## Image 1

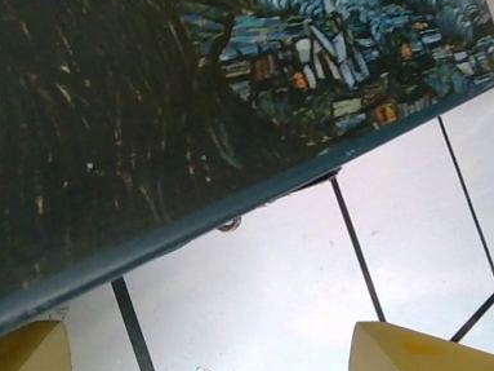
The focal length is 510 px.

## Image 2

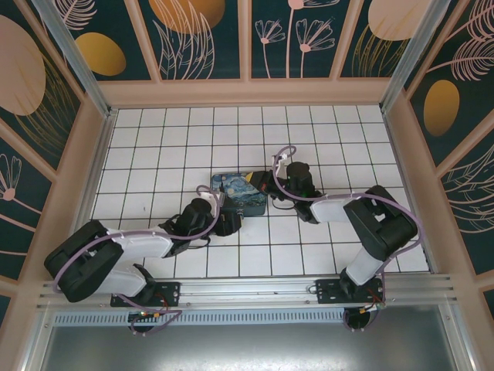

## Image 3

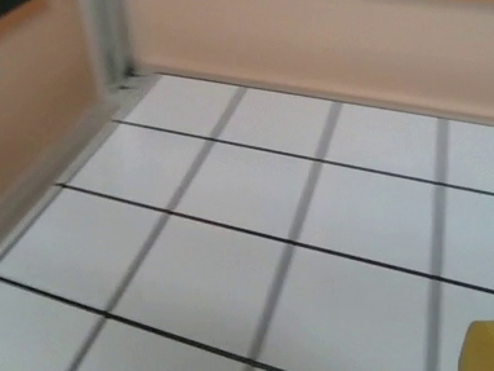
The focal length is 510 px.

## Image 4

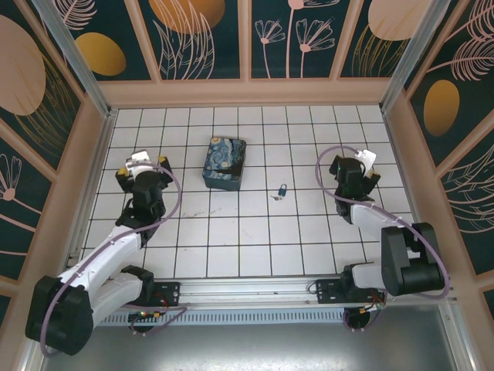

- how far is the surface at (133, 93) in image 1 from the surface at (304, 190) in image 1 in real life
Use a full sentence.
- In the real scene, the surface at (304, 190) in image 1 and the surface at (133, 93) in image 1 are separated by 13.5 centimetres, point to point.
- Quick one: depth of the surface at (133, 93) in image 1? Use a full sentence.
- From where the picture was taken, the surface at (133, 93) in image 1 is about 6.0 centimetres away.
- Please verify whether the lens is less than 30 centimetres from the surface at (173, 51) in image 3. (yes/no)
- No.
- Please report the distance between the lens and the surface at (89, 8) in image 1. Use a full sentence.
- From the lens, the surface at (89, 8) in image 1 is about 5.8 centimetres away.
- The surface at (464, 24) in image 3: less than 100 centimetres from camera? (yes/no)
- Yes.
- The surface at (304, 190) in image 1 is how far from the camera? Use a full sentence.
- The distance from the camera to the surface at (304, 190) in image 1 is 19.0 centimetres.
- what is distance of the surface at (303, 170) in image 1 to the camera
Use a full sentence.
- The camera is separated from the surface at (303, 170) in image 1 by 7.7 centimetres.
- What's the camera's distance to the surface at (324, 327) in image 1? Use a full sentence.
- As far as I can tell, the surface at (324, 327) in image 1 is 18.1 centimetres from the camera.
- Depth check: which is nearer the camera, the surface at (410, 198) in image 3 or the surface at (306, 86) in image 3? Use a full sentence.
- Of the surface at (306, 86) in image 3 and the surface at (410, 198) in image 3, the one nearer the lens is the surface at (410, 198) in image 3.
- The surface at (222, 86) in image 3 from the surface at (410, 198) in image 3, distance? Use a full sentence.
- The real-world distance between the surface at (222, 86) in image 3 and the surface at (410, 198) in image 3 is approximately 23.4 centimetres.
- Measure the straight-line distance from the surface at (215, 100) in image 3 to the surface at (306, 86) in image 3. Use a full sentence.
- The Euclidean distance from the surface at (215, 100) in image 3 to the surface at (306, 86) in image 3 measures 11.0 centimetres.
